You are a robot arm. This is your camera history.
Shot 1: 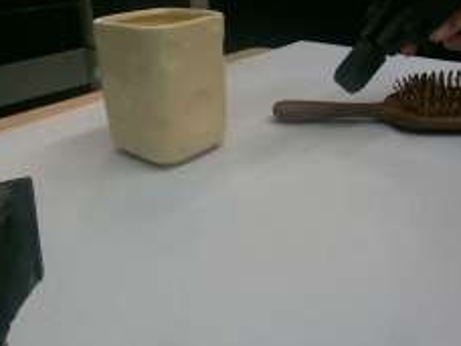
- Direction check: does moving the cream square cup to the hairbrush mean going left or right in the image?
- right
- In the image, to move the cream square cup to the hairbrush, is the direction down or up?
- down
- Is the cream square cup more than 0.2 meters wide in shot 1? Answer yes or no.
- no
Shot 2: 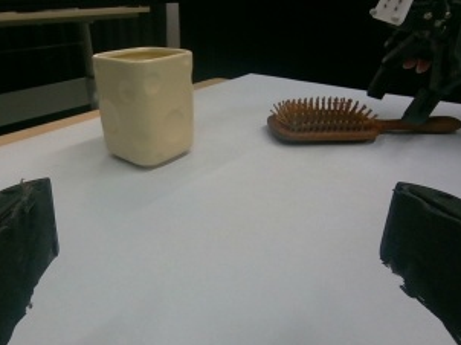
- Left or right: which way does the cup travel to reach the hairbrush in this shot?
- right
